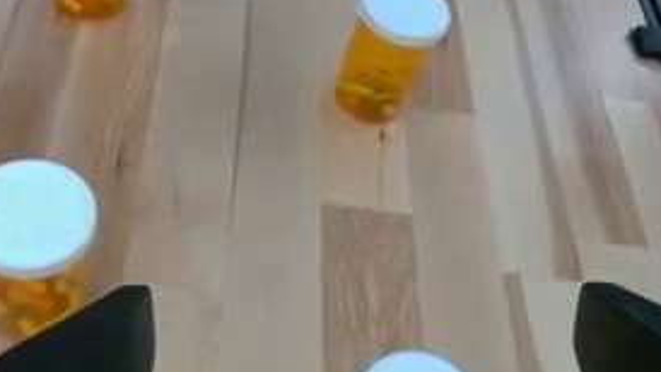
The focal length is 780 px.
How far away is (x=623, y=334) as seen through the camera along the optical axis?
0.308 feet

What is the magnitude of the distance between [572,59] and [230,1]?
0.22 m

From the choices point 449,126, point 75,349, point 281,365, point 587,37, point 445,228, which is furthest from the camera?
point 587,37

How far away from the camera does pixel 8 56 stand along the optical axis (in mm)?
385

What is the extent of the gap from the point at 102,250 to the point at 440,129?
0.637ft

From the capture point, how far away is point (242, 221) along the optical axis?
1.188 ft

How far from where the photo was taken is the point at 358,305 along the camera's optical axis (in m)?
0.35

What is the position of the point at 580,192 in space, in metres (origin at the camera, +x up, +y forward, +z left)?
(-0.003, 0.428, -0.135)

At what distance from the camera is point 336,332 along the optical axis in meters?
0.34

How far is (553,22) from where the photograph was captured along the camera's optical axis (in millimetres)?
516

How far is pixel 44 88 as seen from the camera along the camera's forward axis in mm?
379

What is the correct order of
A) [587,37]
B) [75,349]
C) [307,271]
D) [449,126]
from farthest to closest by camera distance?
[587,37]
[449,126]
[307,271]
[75,349]

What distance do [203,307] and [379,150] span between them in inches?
5.20

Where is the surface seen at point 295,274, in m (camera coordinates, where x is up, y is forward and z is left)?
(-0.040, 0.352, 0.016)

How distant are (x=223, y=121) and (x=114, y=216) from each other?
7.9cm

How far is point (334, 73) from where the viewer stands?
0.43 metres

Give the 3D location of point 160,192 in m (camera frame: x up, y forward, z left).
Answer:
(-0.003, 0.360, 0.079)

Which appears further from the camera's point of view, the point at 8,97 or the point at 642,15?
the point at 642,15

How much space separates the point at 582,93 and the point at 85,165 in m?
0.30

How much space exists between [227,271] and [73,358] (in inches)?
10.47

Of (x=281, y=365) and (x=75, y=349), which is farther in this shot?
(x=281, y=365)

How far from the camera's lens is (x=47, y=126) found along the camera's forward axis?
0.37 meters

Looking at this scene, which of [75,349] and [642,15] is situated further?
[642,15]
